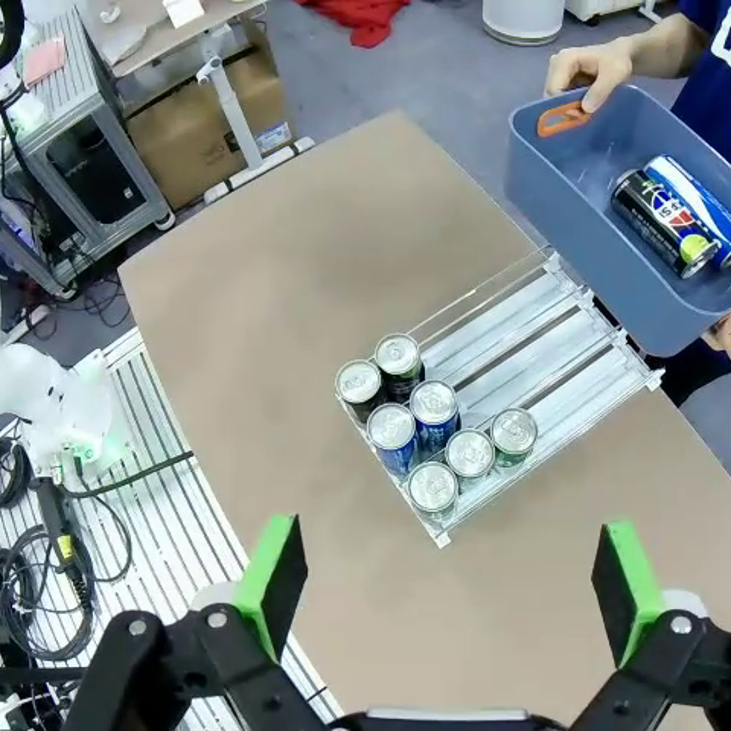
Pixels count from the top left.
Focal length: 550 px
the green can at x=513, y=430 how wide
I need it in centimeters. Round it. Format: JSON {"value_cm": 5}
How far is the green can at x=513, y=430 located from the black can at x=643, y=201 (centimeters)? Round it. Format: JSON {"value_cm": 27}
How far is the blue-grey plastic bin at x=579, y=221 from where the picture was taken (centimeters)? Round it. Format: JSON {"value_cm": 48}
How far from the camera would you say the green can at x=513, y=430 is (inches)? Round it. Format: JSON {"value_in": 23}
